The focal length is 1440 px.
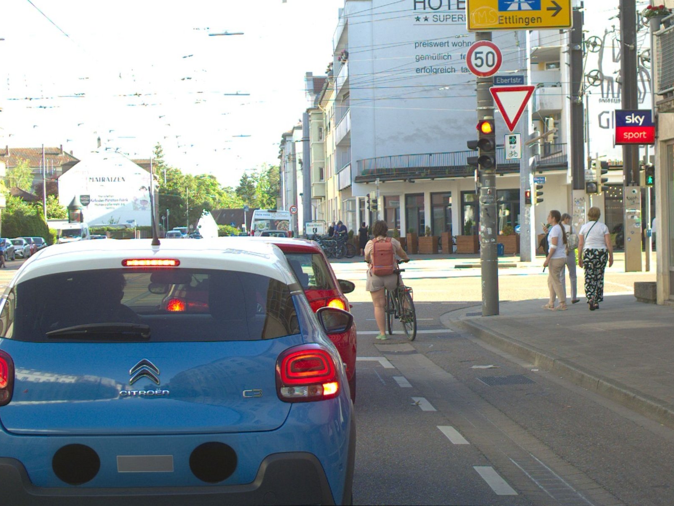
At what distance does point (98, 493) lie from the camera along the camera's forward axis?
18.1 feet

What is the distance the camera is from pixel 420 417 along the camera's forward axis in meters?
11.9

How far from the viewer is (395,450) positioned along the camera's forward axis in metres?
10.2

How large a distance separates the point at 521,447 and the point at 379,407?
7.56 feet

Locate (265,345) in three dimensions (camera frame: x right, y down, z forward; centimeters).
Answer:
(-28, 36, 572)

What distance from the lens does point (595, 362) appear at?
1473cm

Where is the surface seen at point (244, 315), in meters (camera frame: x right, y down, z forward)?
(-0.37, 0.24, 5.71)

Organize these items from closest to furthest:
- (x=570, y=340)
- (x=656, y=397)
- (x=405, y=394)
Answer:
(x=656, y=397) < (x=405, y=394) < (x=570, y=340)

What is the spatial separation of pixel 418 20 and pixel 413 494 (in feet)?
219

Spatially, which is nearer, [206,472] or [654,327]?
[206,472]

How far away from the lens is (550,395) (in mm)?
13233

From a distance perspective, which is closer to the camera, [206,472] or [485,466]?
[206,472]

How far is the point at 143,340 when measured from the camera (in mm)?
5594

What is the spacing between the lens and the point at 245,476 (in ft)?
18.3

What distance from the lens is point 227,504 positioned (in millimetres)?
5535

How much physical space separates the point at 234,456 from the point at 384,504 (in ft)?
8.72

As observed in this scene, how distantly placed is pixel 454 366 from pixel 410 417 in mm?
4656

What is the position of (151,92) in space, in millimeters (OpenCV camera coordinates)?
(-5236, -4484, 40708)

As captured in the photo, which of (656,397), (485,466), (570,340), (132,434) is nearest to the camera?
(132,434)

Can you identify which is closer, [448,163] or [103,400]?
[103,400]

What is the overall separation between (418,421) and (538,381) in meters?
3.05

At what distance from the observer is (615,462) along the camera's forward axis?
9383mm

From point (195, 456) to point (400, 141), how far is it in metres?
68.7
